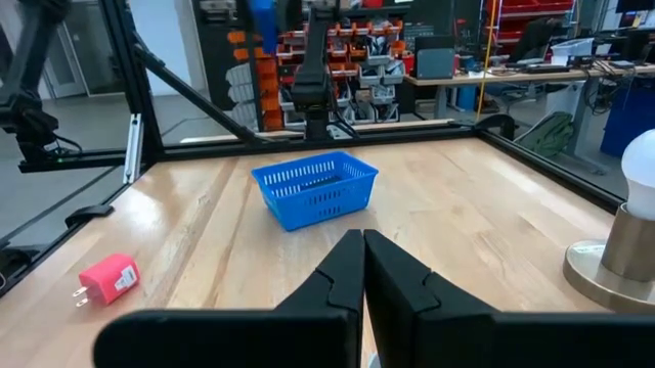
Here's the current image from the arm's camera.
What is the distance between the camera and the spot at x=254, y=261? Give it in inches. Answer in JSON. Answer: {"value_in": 15}
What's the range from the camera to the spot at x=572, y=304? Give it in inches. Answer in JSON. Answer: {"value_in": 12}
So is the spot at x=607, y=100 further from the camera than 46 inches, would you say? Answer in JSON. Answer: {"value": true}
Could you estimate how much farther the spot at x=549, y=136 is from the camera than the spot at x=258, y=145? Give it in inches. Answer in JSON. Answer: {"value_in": 73}
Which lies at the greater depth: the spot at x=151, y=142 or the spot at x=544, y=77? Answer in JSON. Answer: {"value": "spot at x=544, y=77"}
